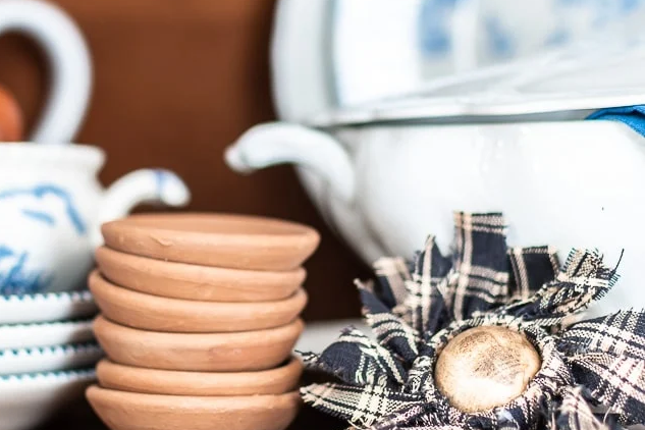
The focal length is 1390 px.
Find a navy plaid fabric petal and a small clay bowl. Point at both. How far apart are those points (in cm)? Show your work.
Navy plaid fabric petal: pixel (356, 400), depth: about 46.8 cm
Small clay bowl: pixel (190, 311), depth: about 46.8 cm
Offset in the image plane: about 6.4 cm
Depth offset = 46.8 - 46.8 = 0.0 cm
Total distance = sqrt(offset in the image plane^2 + depth offset^2) = sqrt(6.4^2 + 0.0^2) = 6.4 cm
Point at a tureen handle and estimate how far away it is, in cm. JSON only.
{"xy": [51, 43], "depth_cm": 62.7}
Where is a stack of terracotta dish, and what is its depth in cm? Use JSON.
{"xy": [200, 331], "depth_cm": 47.4}
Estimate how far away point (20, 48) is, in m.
0.660
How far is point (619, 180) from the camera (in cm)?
46.1
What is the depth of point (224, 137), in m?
0.666
